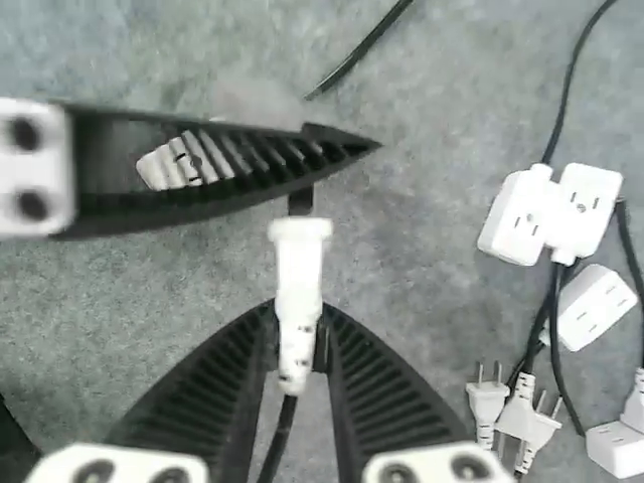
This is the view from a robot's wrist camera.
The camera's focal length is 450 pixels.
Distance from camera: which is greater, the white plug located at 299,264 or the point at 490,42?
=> The point at 490,42.
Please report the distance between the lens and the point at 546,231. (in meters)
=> 0.25 meters.
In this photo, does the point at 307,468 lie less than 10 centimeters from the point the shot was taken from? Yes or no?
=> No.
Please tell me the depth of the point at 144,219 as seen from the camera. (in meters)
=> 0.08 meters.
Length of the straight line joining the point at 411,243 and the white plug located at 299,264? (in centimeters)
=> 17 centimeters.
